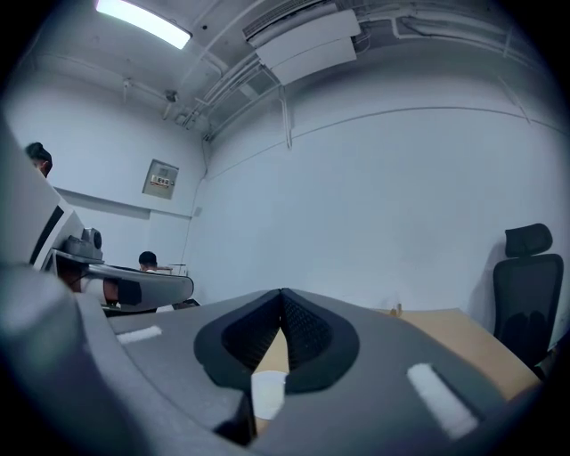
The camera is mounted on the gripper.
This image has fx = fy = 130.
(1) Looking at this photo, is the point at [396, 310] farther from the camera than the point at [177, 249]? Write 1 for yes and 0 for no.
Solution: 0
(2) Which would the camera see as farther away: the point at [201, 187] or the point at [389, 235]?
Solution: point at [201, 187]
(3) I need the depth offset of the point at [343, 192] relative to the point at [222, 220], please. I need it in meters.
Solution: -0.7
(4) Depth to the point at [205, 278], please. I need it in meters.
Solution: 1.5
